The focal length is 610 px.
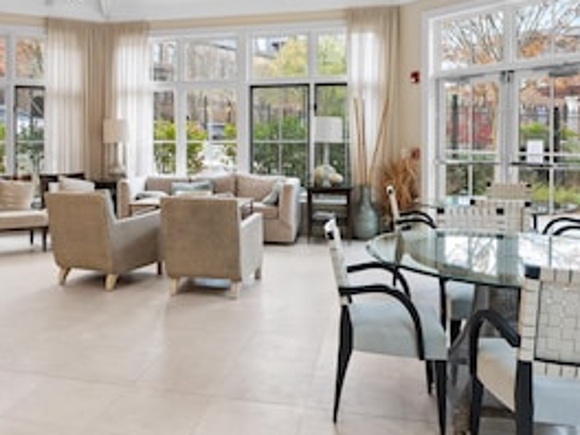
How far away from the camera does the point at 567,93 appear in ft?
19.1

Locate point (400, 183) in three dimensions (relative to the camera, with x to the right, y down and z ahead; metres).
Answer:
(1.28, -0.44, 7.40)

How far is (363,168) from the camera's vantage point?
7.72 metres

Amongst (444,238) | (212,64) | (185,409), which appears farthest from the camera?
(212,64)

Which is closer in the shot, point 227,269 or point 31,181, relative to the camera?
point 227,269

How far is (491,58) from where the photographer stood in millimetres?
6512

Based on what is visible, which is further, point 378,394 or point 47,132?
point 47,132

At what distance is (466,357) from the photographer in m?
2.83

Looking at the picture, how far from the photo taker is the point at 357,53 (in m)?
7.57

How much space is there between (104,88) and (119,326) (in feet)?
16.3

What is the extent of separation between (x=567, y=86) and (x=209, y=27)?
444cm

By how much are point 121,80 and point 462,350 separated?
6.55m

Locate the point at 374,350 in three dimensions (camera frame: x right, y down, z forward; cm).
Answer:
(35, 56, 277)

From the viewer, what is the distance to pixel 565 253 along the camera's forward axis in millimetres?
3227

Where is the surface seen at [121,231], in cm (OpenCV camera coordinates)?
(-144, 11, 505)

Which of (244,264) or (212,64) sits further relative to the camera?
(212,64)

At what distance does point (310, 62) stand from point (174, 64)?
1.93 m

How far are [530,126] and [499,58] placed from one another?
2.63 feet

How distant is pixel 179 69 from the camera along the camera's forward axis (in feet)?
27.1

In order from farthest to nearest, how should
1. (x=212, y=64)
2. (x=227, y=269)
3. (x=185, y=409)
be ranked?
(x=212, y=64)
(x=227, y=269)
(x=185, y=409)

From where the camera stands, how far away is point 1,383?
3110 millimetres

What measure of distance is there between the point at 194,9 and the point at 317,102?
2106 millimetres

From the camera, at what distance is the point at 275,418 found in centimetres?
288
